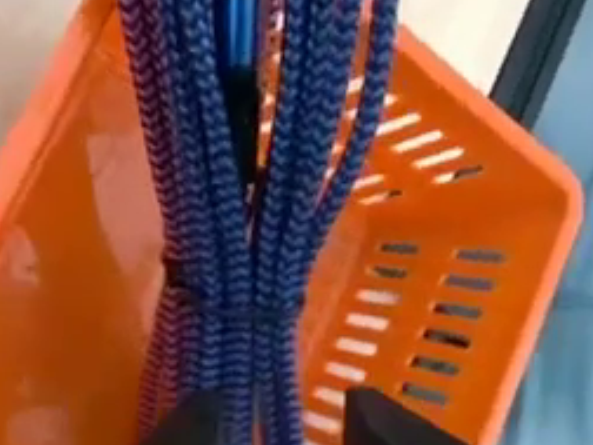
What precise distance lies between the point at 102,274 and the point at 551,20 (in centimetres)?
17.9

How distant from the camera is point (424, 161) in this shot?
178mm

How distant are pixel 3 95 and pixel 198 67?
8.8cm

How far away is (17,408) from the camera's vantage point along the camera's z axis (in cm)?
17.0

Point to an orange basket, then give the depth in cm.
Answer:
(27, 335), 17.2 cm

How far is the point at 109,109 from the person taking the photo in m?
0.183

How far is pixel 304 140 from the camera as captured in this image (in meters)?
0.108

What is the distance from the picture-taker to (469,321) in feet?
0.572

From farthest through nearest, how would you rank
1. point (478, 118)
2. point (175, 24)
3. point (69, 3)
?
point (69, 3), point (478, 118), point (175, 24)

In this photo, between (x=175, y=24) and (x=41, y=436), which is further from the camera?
(x=41, y=436)

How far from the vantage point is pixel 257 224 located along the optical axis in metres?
0.111

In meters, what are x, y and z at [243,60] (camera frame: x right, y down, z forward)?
(-0.008, -0.022, 0.106)

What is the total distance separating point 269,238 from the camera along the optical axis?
11.1 cm

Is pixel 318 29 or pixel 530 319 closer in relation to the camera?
pixel 318 29

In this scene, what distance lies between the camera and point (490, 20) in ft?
0.859

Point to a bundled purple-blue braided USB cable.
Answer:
[250,217]

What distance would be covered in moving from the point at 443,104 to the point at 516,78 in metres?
0.112

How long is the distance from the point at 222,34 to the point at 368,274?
10.7cm

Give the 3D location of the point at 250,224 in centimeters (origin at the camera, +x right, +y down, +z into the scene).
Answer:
(-0.7, 0.0, 11.0)
